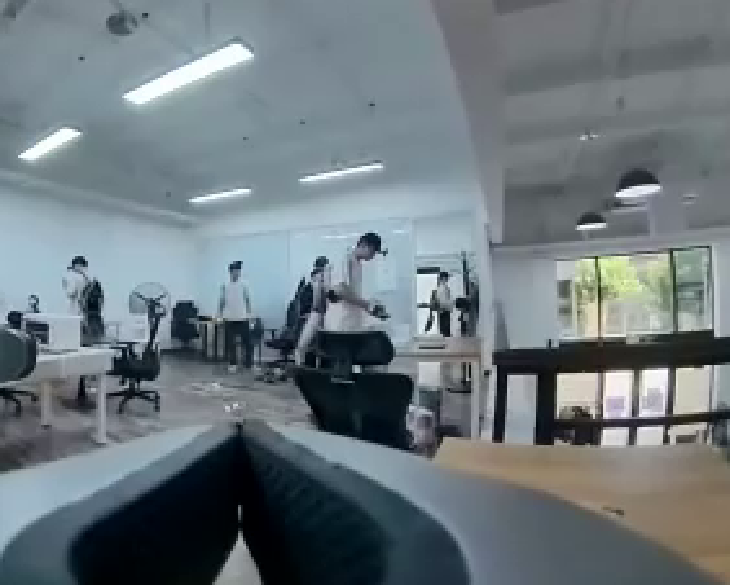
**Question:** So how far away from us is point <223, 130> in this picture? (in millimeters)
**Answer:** around 4806 millimeters

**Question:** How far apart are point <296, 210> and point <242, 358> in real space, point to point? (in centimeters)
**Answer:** around 238.6 centimeters

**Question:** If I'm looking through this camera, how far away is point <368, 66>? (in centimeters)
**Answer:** around 379.3 centimeters

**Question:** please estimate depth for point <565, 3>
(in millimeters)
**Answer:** around 2959 millimeters

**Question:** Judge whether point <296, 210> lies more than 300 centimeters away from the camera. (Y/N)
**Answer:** Y

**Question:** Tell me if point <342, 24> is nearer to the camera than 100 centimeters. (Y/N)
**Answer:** N

